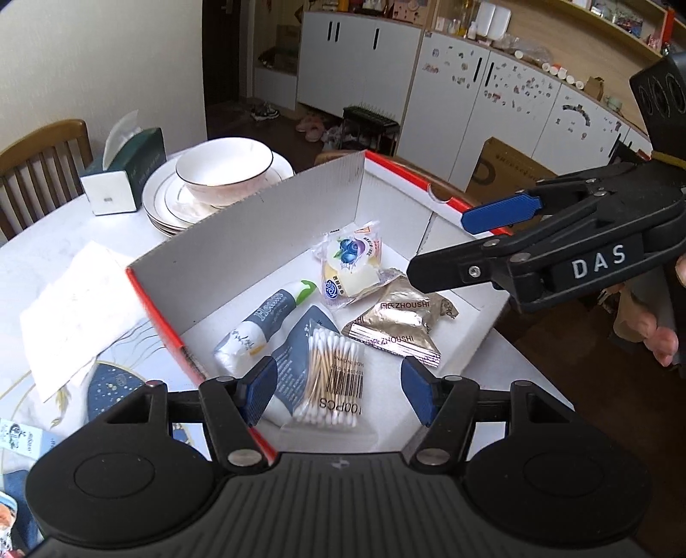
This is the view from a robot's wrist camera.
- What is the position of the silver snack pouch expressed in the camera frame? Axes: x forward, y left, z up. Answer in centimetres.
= (29.0, -5.4, -3.5)
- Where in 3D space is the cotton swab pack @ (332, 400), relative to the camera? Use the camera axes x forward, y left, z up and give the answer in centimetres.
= (23.1, 0.6, -8.5)
